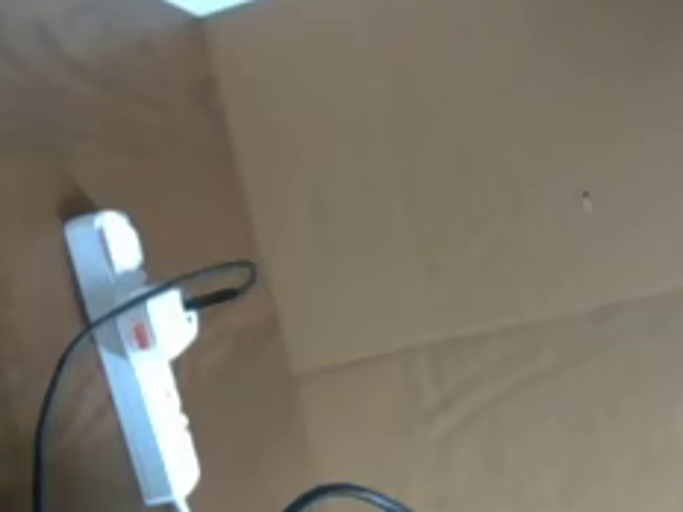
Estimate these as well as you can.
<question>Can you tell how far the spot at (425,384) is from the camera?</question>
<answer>About 1042 millimeters.</answer>
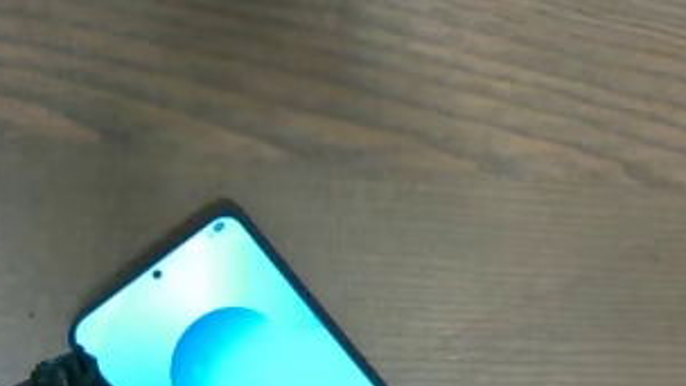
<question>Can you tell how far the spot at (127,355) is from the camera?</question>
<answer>About 279 millimeters.</answer>
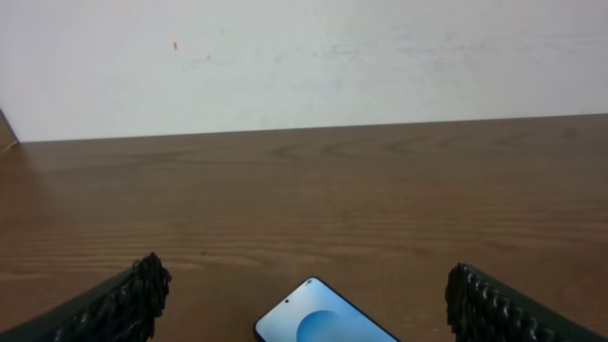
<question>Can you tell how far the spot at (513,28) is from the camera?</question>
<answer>About 546 millimeters.</answer>
